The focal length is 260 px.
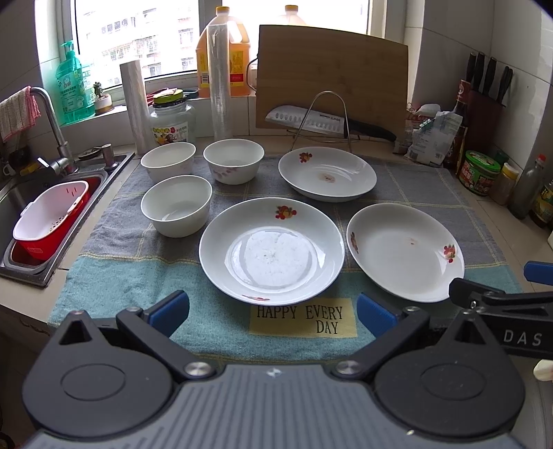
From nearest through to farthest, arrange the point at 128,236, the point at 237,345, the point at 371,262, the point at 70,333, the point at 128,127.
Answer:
the point at 70,333
the point at 237,345
the point at 371,262
the point at 128,236
the point at 128,127

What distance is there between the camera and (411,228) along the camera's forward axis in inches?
14.38

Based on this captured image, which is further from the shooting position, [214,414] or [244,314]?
[244,314]

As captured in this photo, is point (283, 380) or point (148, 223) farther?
point (148, 223)

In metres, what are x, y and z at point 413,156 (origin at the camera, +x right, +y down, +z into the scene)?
(0.348, -0.185, 0.561)

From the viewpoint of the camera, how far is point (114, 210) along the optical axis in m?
0.40

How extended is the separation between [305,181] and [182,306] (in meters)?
0.38

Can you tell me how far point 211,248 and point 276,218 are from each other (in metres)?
0.11

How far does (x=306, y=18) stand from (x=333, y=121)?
0.975 ft

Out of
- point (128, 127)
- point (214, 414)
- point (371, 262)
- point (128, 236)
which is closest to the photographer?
point (214, 414)

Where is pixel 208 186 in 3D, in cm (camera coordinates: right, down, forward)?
(-9.6, -6.5, 36.7)

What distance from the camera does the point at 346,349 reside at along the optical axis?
0.807 feet

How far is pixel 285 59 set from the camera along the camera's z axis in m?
0.47

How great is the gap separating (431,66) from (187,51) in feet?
2.29

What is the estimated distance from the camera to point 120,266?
12.68 inches

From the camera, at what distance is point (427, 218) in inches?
14.03

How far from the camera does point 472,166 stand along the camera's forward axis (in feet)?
1.50

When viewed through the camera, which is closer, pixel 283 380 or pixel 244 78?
pixel 283 380

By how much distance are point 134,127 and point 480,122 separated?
0.88 meters

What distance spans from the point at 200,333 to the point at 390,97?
592mm

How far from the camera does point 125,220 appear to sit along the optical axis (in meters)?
0.39

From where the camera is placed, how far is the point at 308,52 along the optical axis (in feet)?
1.51

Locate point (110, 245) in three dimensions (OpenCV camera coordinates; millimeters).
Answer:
(-260, 23, 350)
